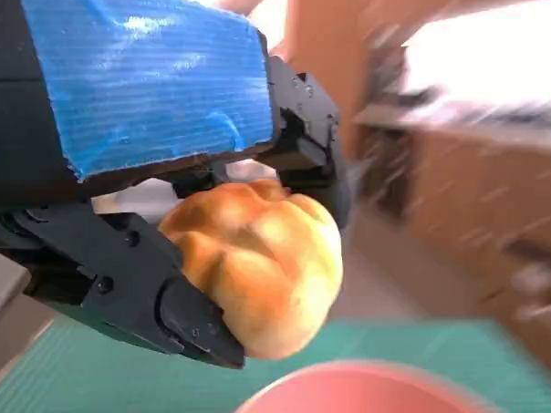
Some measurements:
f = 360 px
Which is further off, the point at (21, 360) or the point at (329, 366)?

The point at (21, 360)

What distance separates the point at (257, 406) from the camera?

9.6 inches

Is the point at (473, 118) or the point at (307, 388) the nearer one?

The point at (307, 388)

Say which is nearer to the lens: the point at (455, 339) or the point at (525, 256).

The point at (455, 339)

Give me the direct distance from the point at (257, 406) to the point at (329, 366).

2.5 inches

